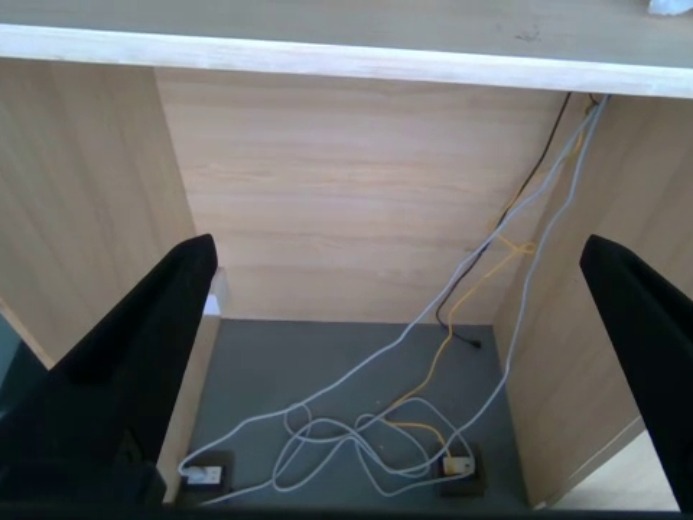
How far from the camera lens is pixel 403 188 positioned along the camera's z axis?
37.85 inches

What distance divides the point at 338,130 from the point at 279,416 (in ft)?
2.149

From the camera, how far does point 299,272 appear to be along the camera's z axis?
1151 millimetres

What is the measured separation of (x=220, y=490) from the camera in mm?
1026

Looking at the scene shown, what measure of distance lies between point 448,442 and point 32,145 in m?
0.951

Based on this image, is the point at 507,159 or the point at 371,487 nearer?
the point at 507,159

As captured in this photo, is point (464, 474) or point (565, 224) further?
point (464, 474)

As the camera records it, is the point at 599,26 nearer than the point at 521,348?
Yes

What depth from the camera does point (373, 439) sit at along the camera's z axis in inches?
42.89

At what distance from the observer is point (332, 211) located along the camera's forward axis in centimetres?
101.3

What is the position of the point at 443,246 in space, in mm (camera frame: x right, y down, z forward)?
(221, -29, 1073)

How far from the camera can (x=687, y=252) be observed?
595mm

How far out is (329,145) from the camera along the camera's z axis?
898mm

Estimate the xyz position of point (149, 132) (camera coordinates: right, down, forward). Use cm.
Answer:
(-31.3, -20.5, 80.3)

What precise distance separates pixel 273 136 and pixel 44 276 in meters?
0.466

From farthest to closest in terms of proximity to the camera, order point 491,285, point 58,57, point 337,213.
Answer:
point 491,285 → point 337,213 → point 58,57

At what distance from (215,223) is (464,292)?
1.972 feet

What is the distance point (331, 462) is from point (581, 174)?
0.779m

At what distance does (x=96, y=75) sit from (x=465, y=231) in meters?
0.721

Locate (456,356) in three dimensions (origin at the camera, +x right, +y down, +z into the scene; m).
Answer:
(0.285, 0.245, 1.218)

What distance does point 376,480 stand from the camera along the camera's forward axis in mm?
1042

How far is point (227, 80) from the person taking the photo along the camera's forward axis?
81.7cm

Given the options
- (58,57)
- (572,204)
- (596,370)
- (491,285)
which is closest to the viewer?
(58,57)
